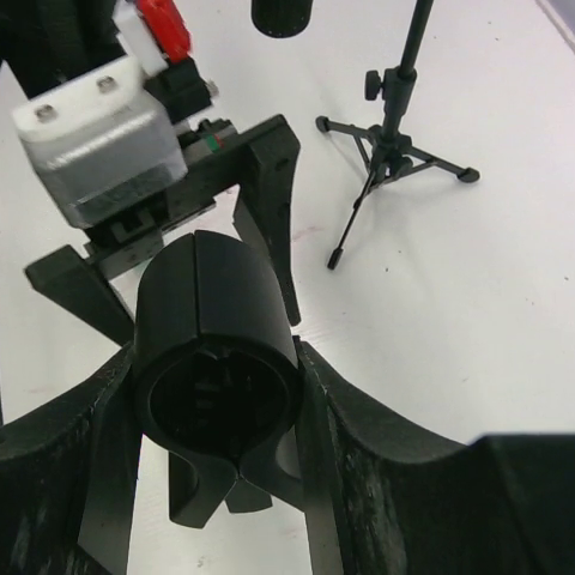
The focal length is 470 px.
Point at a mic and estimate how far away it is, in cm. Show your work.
Location: (279, 18)
Endpoints: (253, 19), (309, 19)
Span in pixels = 309 - 253 = 56 px
Physical span ≈ 3.5 cm
Depth = focal length × physical span / span in pixels = 470 × 3.5 / 56 = 29.4 cm
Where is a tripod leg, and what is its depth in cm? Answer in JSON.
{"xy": [370, 186], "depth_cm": 47.4}
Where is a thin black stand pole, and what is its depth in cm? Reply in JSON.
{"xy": [388, 164], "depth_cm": 42.7}
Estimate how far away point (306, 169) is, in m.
0.52
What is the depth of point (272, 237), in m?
0.24
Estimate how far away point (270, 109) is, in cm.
54.9
